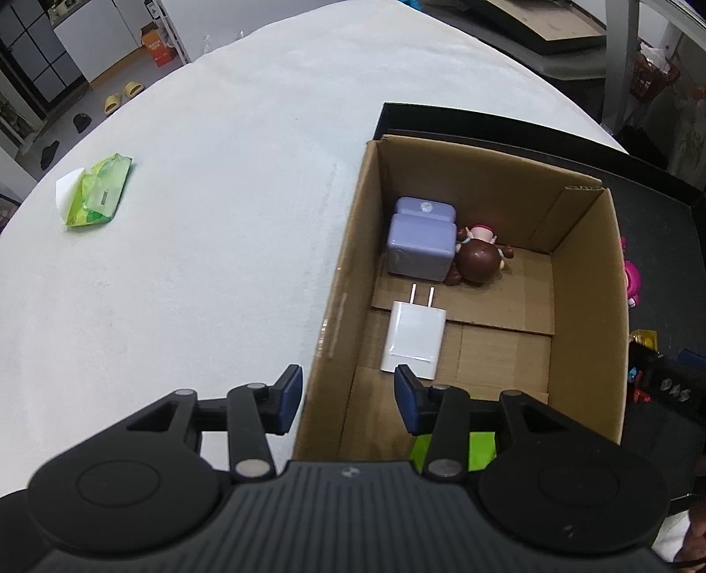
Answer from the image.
Out of pixel <611, 235> and pixel <147, 152>, which one is the farther away? Answer in a sentence. That's pixel <147, 152>.
What's the range from the camera to pixel <375, 384>? Tell me briefly. About 20.5 centimeters.
which one closer to camera, pixel <580, 292> or pixel <513, 54>? Answer in a sentence. It looks like pixel <580, 292> is nearer.
